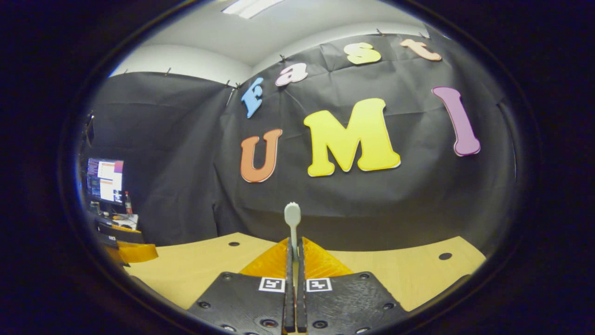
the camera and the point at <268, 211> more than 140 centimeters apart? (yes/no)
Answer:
no
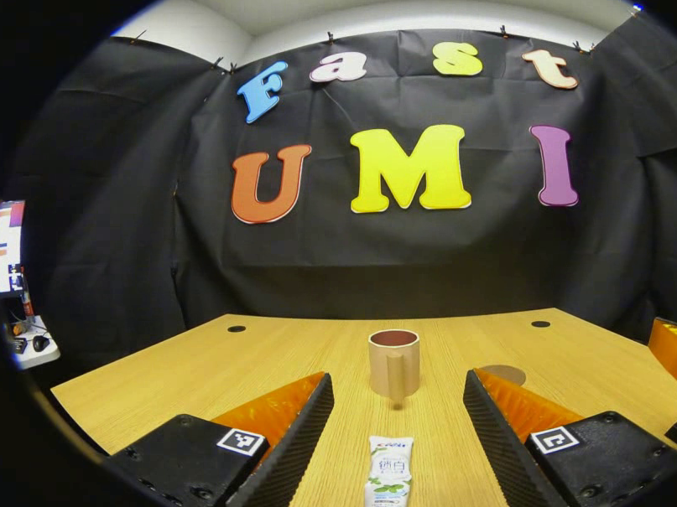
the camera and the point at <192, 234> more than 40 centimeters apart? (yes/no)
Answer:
yes
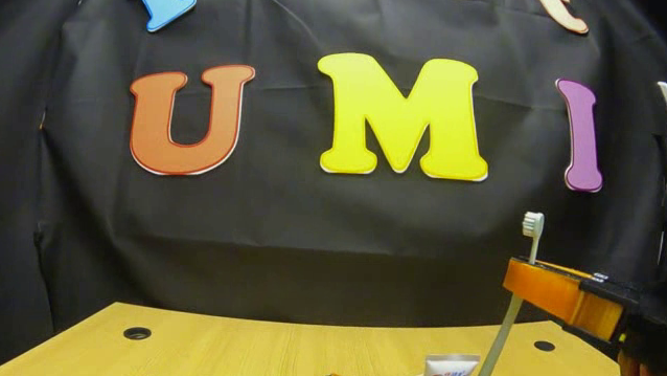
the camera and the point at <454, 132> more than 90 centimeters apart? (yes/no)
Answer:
no
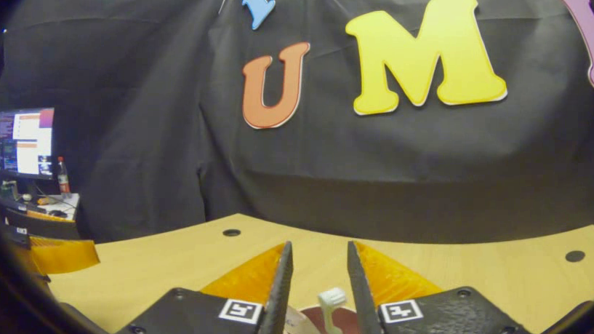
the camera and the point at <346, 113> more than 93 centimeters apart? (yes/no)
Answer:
no
